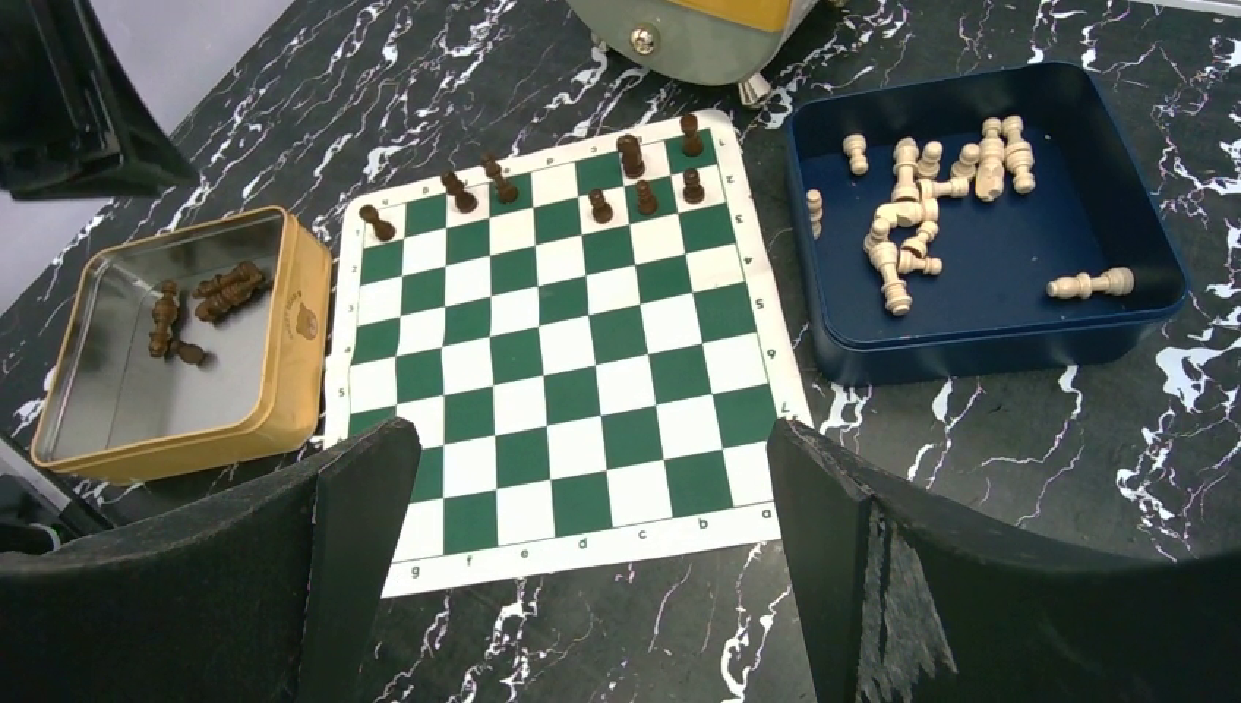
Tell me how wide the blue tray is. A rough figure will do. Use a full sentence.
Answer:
Side to side, the width of the blue tray is about 192 mm.
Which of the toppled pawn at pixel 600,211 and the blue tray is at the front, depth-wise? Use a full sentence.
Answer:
Comparing the toppled pawn at pixel 600,211 and the blue tray, the smaller distance from the camera belongs to the blue tray.
